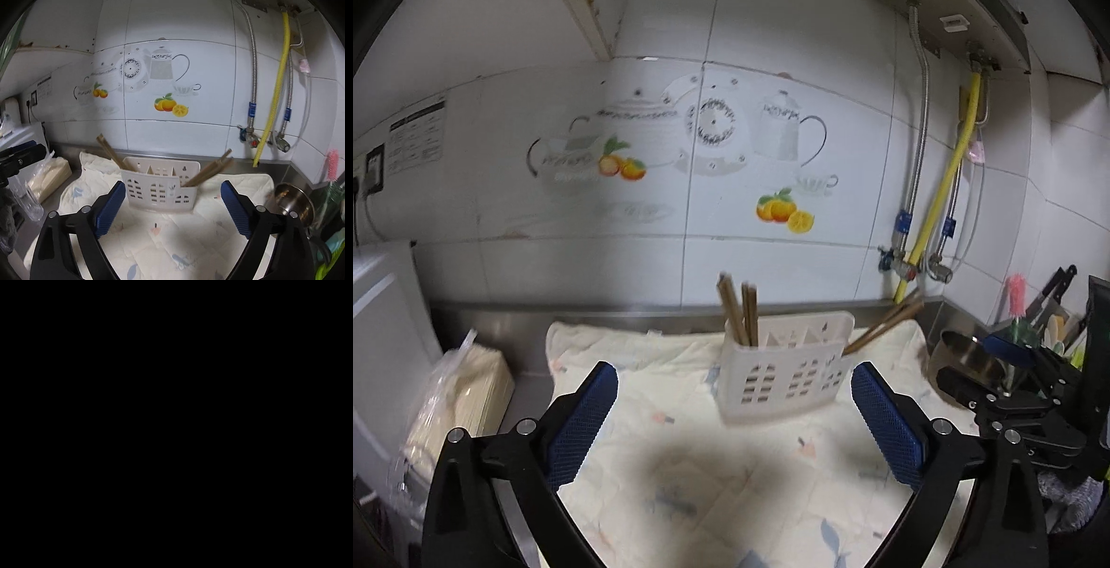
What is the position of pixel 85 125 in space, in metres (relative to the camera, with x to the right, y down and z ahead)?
(-0.341, -0.082, 0.435)

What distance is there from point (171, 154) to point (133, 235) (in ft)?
0.907

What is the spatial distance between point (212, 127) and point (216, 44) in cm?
25.7

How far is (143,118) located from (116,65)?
19.8 centimetres

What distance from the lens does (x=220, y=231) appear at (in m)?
0.286

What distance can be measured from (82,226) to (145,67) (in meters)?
0.393

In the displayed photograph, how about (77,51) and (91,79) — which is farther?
(91,79)

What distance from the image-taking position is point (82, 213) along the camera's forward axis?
6.3 cm

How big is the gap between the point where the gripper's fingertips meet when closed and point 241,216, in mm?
74

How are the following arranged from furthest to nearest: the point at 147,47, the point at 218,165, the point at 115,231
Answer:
the point at 147,47 > the point at 115,231 > the point at 218,165

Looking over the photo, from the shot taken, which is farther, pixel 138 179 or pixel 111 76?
pixel 111 76

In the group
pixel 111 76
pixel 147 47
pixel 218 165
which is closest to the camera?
pixel 218 165

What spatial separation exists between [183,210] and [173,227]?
0.059 m

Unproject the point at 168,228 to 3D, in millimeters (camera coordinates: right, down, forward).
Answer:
(-9, 214, 300)

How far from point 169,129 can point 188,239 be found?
32.0 cm

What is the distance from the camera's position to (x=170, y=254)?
232 mm

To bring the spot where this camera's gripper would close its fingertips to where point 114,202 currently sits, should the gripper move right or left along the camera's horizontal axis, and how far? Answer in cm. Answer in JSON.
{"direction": "left", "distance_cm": 4.5}

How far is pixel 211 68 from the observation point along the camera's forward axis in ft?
1.027

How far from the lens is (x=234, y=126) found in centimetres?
37.6

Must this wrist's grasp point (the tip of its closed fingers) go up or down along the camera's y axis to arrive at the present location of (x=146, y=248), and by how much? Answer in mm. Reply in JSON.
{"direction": "down", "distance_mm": 204}

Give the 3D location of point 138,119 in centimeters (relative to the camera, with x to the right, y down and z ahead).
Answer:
(-10.7, -8.5, 40.5)

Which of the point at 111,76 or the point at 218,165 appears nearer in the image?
the point at 218,165

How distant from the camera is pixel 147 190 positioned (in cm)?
31.3

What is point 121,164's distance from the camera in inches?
11.46

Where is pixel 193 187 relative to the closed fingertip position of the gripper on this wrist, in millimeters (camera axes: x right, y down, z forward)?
(51, 62, 175)

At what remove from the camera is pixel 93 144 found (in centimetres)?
46.6

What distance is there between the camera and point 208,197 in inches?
15.88
